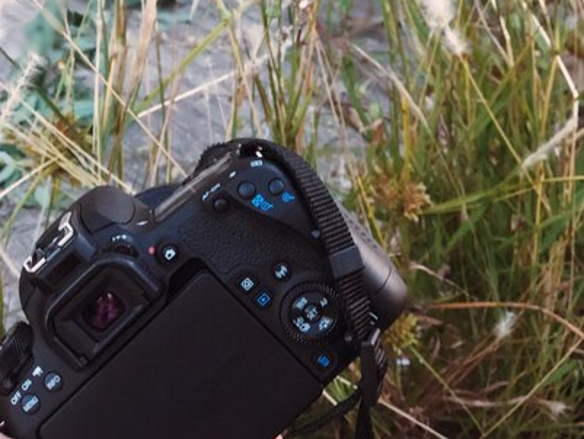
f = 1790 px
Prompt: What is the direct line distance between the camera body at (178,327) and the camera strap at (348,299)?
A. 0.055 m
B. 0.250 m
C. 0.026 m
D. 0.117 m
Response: A

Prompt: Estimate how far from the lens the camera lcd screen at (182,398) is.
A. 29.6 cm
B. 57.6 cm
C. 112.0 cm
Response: B

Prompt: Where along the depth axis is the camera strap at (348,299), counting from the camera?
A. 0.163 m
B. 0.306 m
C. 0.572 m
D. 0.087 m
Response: C

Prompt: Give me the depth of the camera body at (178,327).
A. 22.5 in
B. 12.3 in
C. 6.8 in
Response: A

